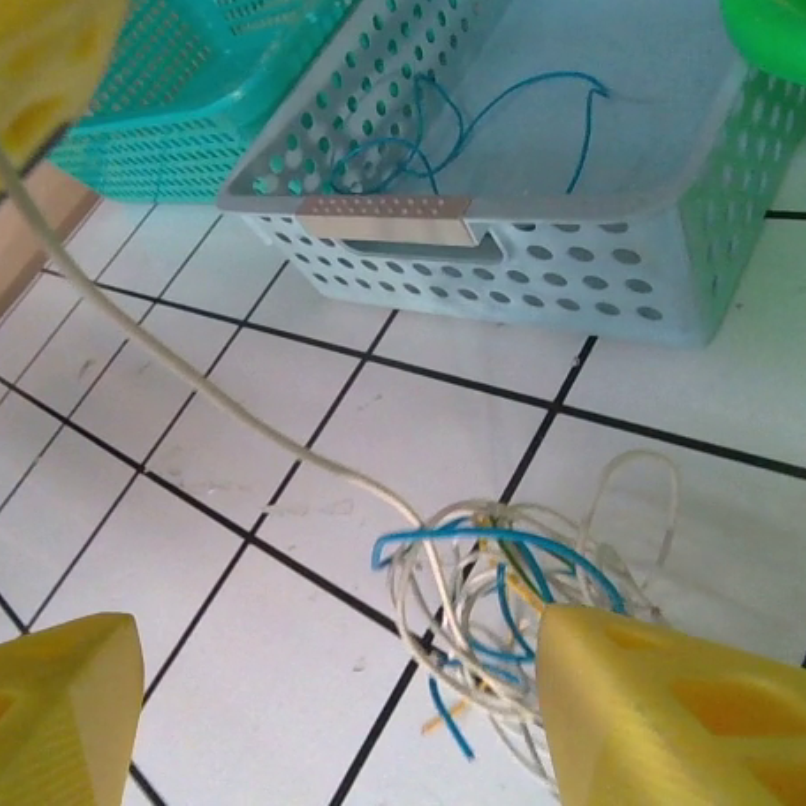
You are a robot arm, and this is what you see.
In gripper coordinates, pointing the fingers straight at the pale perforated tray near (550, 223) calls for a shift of 6.4 cm to the right and 2.6 cm up.
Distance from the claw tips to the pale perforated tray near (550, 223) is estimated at 14.9 cm.
